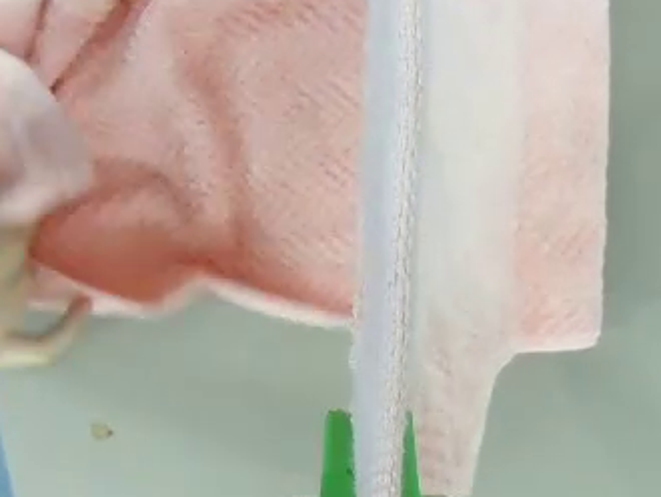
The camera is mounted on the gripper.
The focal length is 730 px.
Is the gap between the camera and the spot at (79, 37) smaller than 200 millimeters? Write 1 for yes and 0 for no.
0
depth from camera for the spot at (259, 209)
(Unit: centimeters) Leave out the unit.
44.7
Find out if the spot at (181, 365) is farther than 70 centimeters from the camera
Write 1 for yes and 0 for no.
0
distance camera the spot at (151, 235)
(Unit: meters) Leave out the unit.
0.450
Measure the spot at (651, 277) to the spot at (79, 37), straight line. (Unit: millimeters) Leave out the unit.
398
